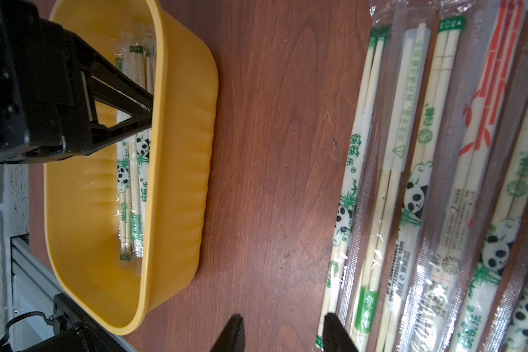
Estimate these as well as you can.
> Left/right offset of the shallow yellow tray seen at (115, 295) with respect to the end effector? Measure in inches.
6.4 to the left
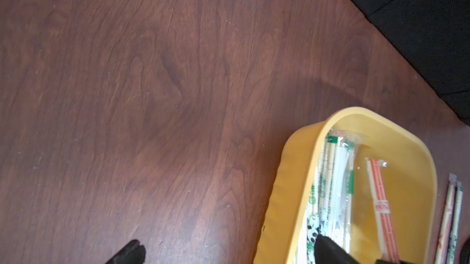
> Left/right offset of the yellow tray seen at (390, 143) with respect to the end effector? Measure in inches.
6.6 to the right
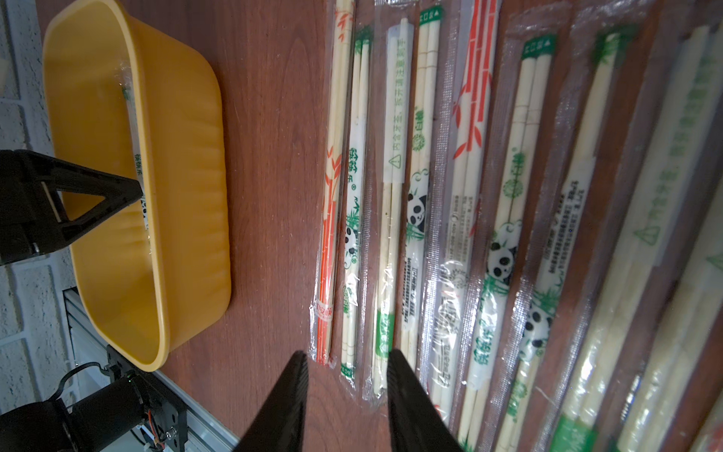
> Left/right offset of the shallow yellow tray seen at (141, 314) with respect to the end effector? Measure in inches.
8.1 to the left
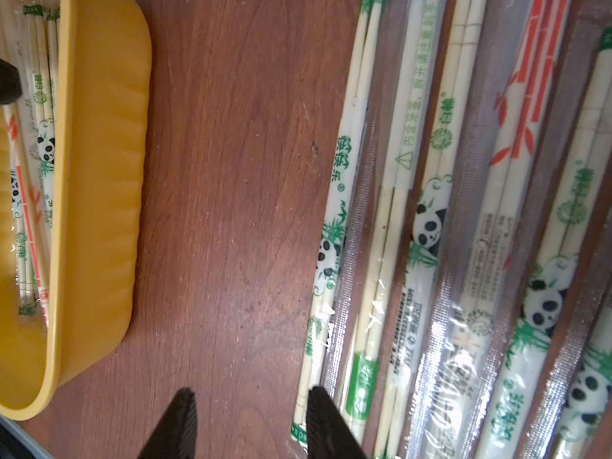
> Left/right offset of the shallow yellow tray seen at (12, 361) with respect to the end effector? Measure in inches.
6.3 to the left
